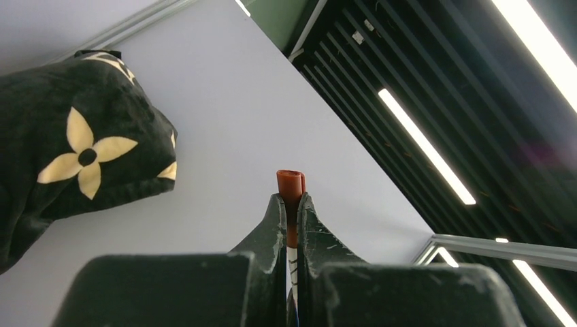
Prompt: I'd like the distance from the camera to the spot at pixel (435, 193). (Unit: m) No need to be exact.
Response: 2.7 m.

Prompt: I want to know how far the spot at pixel (330, 86) is from the camera. (Unit: m) No need to be exact.
Response: 2.8 m.

Prompt: Estimate the distance that separates the spot at pixel (334, 100) and the spot at pixel (408, 77). (Unit: m) No need to be exact.
Response: 0.9 m.

Prompt: the depth at the spot at pixel (408, 77)? (Unit: m) No need to be exact.
Response: 2.1 m.

Prompt: camera to the spot at pixel (529, 71) distance pls
(Unit: m) No need to be exact.
Response: 1.5 m.

Prompt: Measure how far the spot at pixel (537, 105) and the spot at pixel (72, 92) are from each other. (Unit: m) No need to be exact.
Response: 2.1 m.

Prompt: In this image, is the spot at pixel (537, 105) over 4 m away from the camera? True or false?
Response: False.

Prompt: Determine whether the spot at pixel (334, 100) is positioned at a distance of less than 6 m from the camera. True or false?
Response: True.

